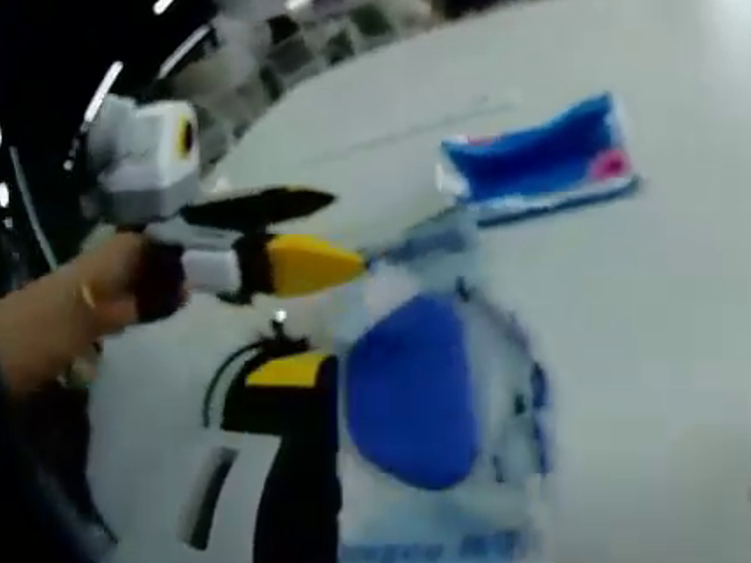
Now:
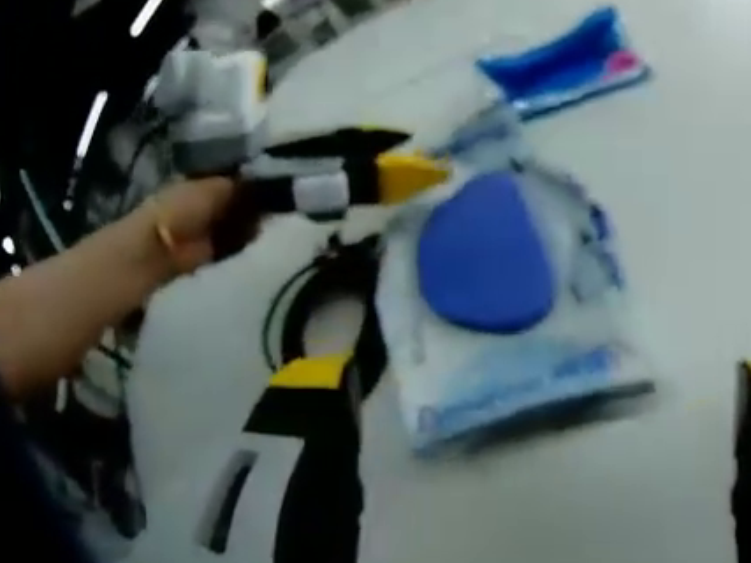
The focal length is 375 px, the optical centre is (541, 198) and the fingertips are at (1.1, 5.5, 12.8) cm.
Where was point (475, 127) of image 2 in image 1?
[431, 228]
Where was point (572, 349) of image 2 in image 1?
[483, 525]
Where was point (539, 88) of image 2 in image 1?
[509, 188]
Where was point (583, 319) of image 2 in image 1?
[498, 499]
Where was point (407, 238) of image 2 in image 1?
[341, 349]
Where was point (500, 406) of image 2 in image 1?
out of view
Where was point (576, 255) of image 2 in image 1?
[505, 424]
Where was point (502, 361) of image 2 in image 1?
[410, 517]
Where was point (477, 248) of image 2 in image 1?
[404, 387]
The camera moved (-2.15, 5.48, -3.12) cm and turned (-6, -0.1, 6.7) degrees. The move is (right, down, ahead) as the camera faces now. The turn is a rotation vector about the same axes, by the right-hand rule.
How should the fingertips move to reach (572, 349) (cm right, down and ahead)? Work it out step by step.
In image 1: (483, 525)
Lens distortion: too large to triangulate
Depth ~ 14.4 cm
Right of the camera ~ 1.3 cm
Down from the camera ~ 6.2 cm
From the fingertips = (right, down, depth) - fingertips = (1.3, 6.2, 14.4) - (1.1, 5.5, 12.8) = (0.2, 0.7, 1.6) cm
Between the fingers? no
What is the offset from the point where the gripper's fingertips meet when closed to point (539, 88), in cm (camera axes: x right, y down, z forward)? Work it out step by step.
In image 1: (509, 188)
Lens distortion: small
With the camera's turn undone = (509, 188) rotated by (6, 0.1, -6.7) degrees = (506, 152)
Disparity in y = 152 - 88 = 64 px
Pixels from centre = 152 - 198 = -46 px
Depth = (focal length * move down - pixels from centre * move ahead) / disparity = (375 * 5.48 - (-46) * (-3.12)) / 64 = (2055 - 143.52) / 64 = 1911.48 / 64 = 29.9 cm
Right of the camera ~ -0.2 cm
Down from the camera ~ -9.1 cm
From the fingertips = (right, down, depth) - fingertips = (-0.2, -9.1, 29.9) - (1.1, 5.5, 12.8) = (-1.3, -14.6, 17.1) cm
Between the fingers? no
